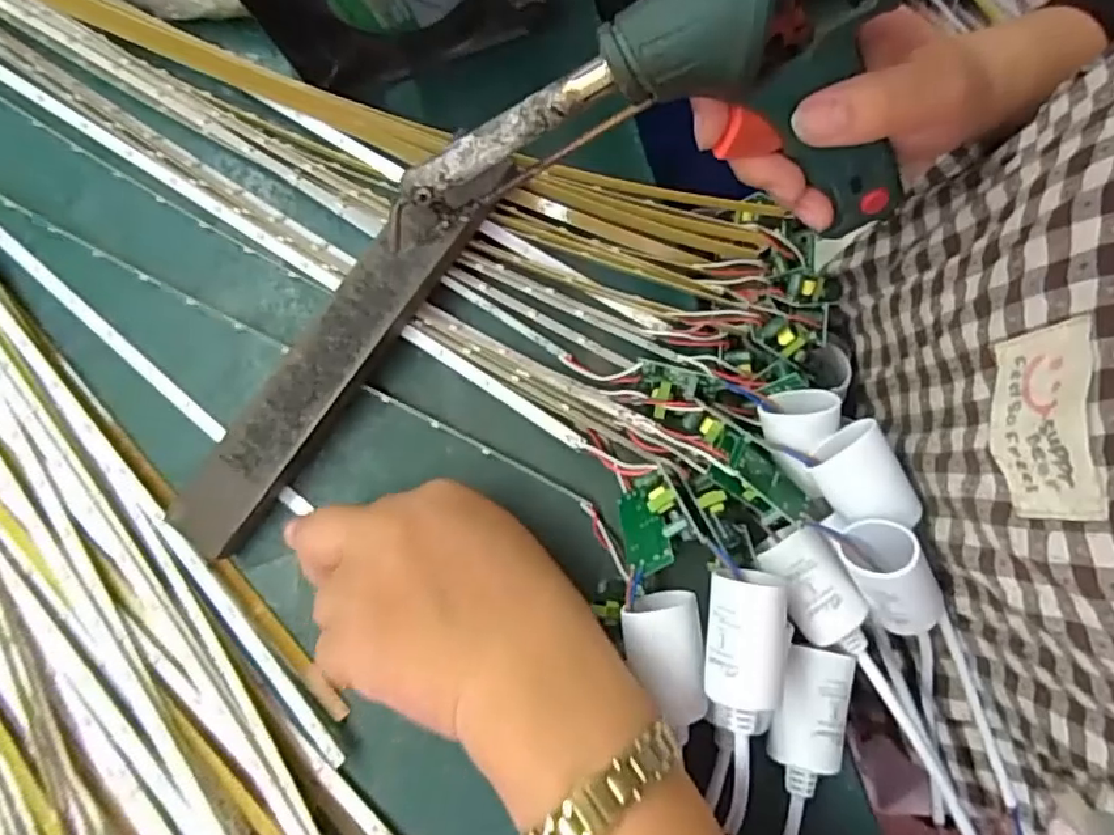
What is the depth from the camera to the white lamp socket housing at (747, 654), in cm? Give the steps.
Opposite edges: (753, 571), (739, 736)
True span across the line of sight ~ 5.8 cm
Span in the image = sqrt((753 - 739)**2 + (736 - 571)**2) = 166 px
Focal length ~ 740 px
Distance = focal length * true span / span in the image = 740 * 5.8 / 166 = 25.9 cm
